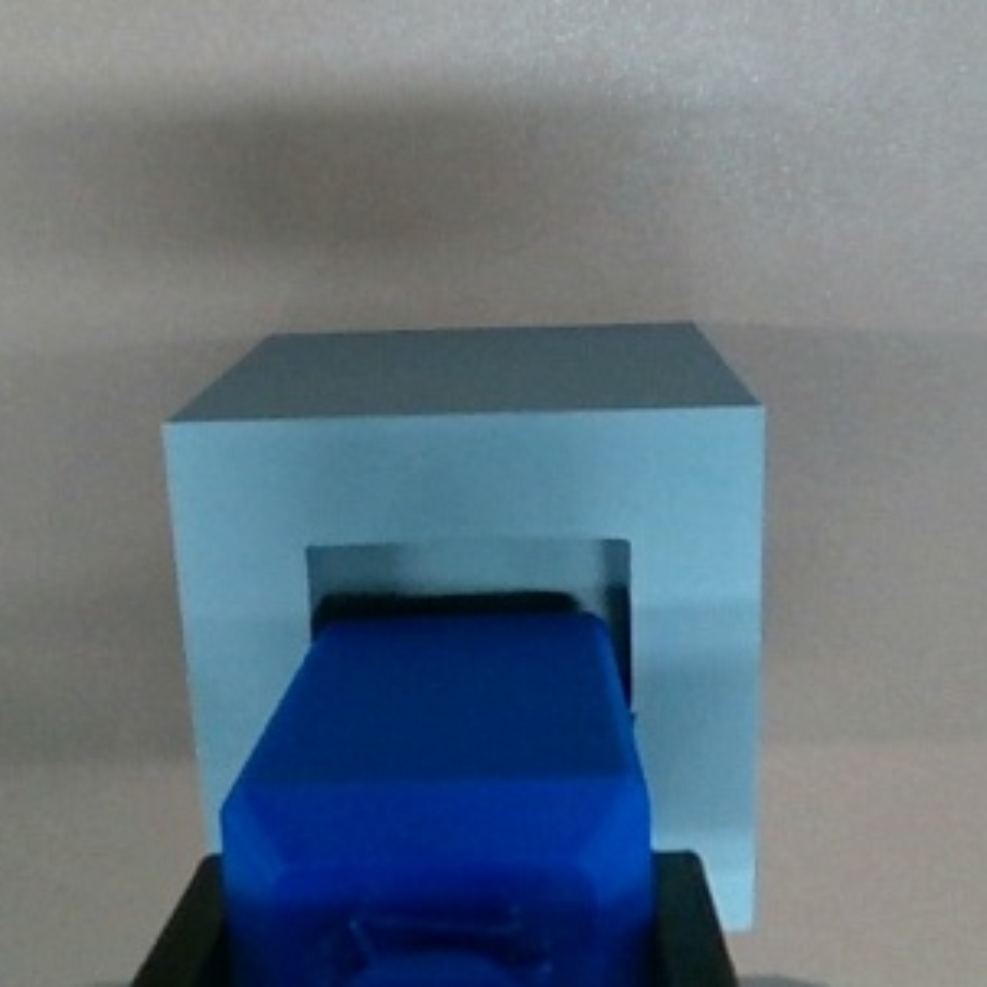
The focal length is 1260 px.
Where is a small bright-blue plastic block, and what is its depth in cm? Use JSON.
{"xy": [442, 923], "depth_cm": 13.2}
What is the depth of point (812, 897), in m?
0.295
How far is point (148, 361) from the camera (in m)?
0.265
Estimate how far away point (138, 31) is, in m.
0.250
